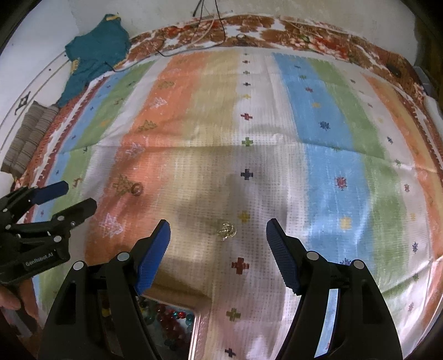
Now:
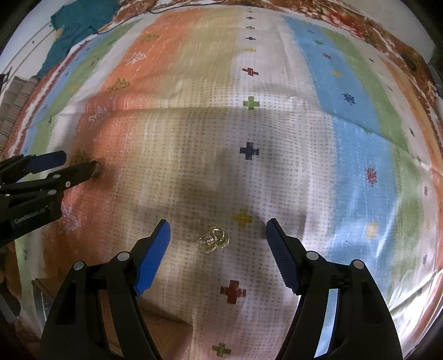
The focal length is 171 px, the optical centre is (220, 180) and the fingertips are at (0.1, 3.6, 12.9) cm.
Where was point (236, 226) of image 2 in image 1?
[240, 221]
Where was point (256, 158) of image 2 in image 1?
[252, 178]
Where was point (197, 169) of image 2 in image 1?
[214, 188]
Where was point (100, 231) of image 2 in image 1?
[143, 233]
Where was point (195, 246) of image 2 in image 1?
[214, 237]
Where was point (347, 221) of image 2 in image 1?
[320, 216]
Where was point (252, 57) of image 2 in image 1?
[248, 103]
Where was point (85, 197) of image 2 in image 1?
[129, 210]
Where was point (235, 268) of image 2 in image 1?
[241, 249]
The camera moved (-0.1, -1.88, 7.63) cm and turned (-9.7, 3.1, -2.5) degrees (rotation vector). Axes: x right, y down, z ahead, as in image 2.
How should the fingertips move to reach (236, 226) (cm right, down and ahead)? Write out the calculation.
In image 1: (240, 221)
Lens distortion: small
Without the rotation = (240, 221) rotated by (9.7, -3.1, 2.5) degrees = (229, 192)
Shift in y = 192 - 226 = -34 px
Pixels from centre = 192 - 180 = 12 px
Depth = (focal length * move down - pixels from centre * move ahead) / shift = (171 * (-1.88) - 12 * 7.63) / (-34) = (-321.48 - 91.56) / (-34) = -413.04 / (-34) = 12.1 cm
Right of the camera = (x - centre x) * depth / focal length = (236 - 220) * 12.1 / 171 = 1.1 cm
Down from the camera = (y - centre y) * depth / focal length = (226 - 180) * 12.1 / 171 = 3.3 cm
From the fingertips = (right, down, depth) - fingertips = (1.1, 3.3, 12.1) - (0.1, 3.6, 12.9) = (1.0, -0.3, -0.8) cm
Would closing now pinch that exact spot? yes
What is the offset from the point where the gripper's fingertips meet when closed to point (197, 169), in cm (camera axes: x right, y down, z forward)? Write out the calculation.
In image 1: (214, 188)
Lens distortion: too large to triangulate
Estimated depth ~ 14.0 cm
Right of the camera = (x - centre x) * depth / focal length = (197 - 220) * 14.0 / 171 = -1.9 cm
Down from the camera = (y - centre y) * depth / focal length = (169 - 180) * 14.0 / 171 = -0.9 cm
From the fingertips = (right, down, depth) - fingertips = (-1.9, -0.9, 14.0) - (0.1, 3.6, 12.9) = (-2.0, -4.5, 1.1) cm
Would closing now pinch that exact spot? no
